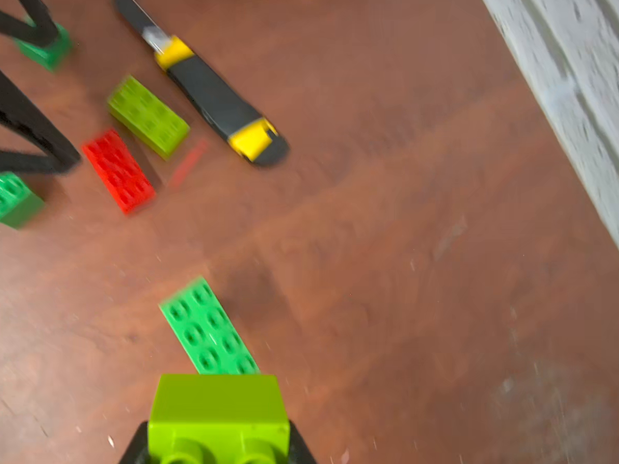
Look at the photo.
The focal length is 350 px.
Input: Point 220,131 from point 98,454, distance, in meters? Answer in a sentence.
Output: The distance of point 220,131 from point 98,454 is about 0.273 meters.
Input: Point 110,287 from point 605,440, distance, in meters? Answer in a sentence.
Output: The distance of point 110,287 from point 605,440 is about 0.518 meters.
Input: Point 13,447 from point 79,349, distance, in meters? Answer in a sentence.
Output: The distance of point 13,447 from point 79,349 is about 0.082 meters.
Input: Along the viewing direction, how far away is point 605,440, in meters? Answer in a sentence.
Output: The range from the camera to point 605,440 is 0.446 meters.
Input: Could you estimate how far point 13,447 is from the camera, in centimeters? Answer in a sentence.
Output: From where the picture was taken, point 13,447 is about 21.5 centimeters away.
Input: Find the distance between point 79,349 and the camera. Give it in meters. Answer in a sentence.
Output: Point 79,349 has a depth from the camera of 0.244 meters.
